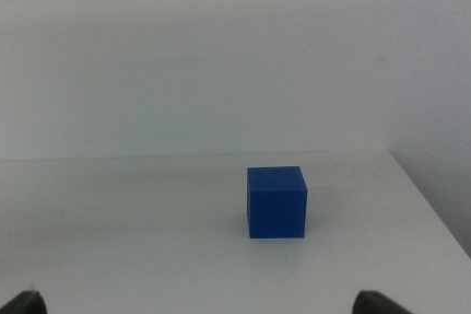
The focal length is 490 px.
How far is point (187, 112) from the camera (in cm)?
61.1
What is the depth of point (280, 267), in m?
0.418
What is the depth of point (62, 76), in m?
0.602
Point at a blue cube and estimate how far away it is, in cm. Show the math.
Position in the image: (277, 189)
Edge pixels: (277, 167), (277, 237)
Size in the image = 237 - 167 = 70 px
Real size ≈ 6.5 cm
Depth = focal length · real size / size in the image = 490 · 6.5 / 70 = 45.5 cm
